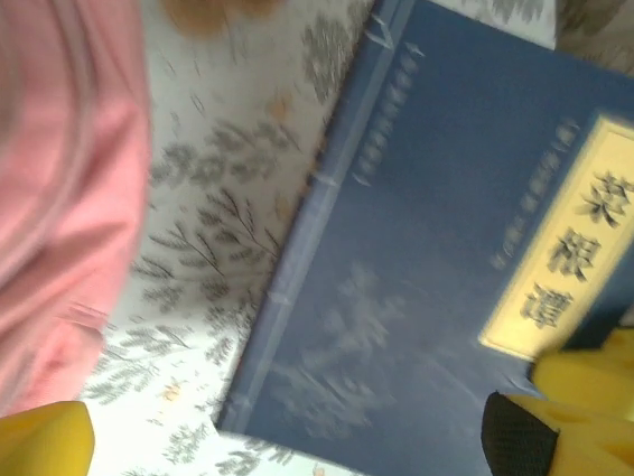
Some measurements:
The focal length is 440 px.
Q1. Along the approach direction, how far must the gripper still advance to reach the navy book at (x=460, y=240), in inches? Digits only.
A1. 3.2

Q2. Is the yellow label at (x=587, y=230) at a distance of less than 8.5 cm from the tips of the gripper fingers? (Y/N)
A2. N

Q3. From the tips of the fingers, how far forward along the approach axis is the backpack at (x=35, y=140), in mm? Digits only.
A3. 77

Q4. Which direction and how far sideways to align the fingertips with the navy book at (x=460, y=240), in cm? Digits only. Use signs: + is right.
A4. 6.5

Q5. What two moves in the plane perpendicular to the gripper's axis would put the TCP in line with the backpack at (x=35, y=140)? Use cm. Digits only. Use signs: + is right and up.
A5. [-8.4, 4.4]

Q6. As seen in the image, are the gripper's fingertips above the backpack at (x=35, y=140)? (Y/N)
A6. N

